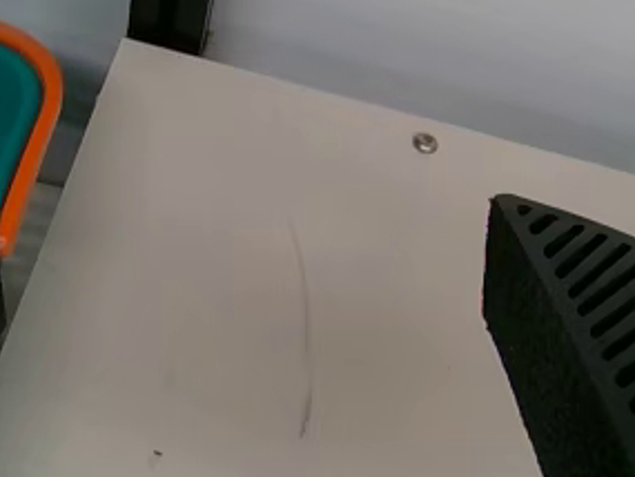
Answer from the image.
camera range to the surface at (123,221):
39.5 cm
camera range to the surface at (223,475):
34.1 cm
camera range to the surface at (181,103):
44.4 cm
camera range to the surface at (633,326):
9.7 cm
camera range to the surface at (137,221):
39.7 cm
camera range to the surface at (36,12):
52.0 cm
